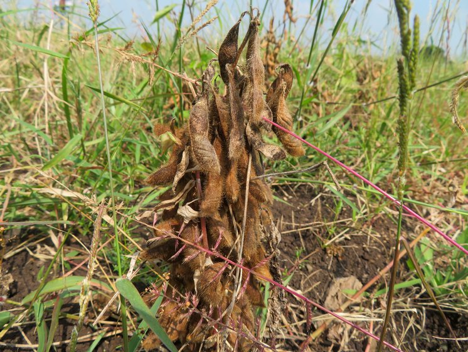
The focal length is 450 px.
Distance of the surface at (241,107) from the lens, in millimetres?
~243 millimetres
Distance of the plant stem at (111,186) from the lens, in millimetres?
~249 millimetres
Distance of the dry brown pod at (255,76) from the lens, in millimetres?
~243 millimetres
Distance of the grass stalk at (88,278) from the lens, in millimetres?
~218 millimetres
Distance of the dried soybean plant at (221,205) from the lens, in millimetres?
~263 millimetres
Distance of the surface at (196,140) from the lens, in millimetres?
~231 millimetres
